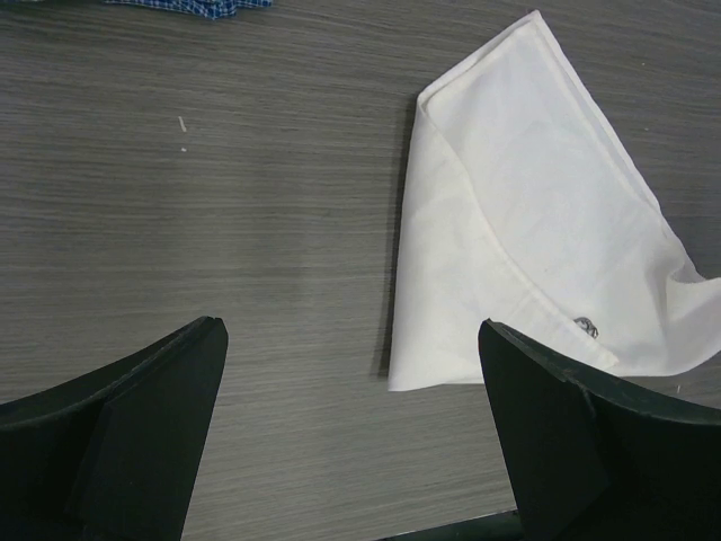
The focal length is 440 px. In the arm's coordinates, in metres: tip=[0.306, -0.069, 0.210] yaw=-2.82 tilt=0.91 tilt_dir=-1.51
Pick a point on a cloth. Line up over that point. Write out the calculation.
Cloth: at (534, 228)
Going straight down, the gripper lands at: (274, 294)
Offset right in the picture ~ 0.236 m
Offset up in the picture ~ 0.056 m
Picture right, in the arm's axes = (cos(yaw), sin(yaw)) = (cos(-2.82), sin(-2.82)) = (-0.949, -0.316)
Picture up, in the arm's axes = (-sin(yaw), cos(yaw)) = (0.316, -0.949)
Move = offset right * picture right + offset up * picture up = 0.236 * (-0.949, -0.316) + 0.056 * (0.316, -0.949) = (-0.206, -0.128) m
Target = tip + move = (0.306, -0.069) + (-0.206, -0.128) = (0.100, -0.197) m
Length of the move = sqrt((-0.206)**2 + (-0.128)**2) = 0.243 m
Lined up to begin with (within 0.02 m)? 0.243 >= 0.02, so no
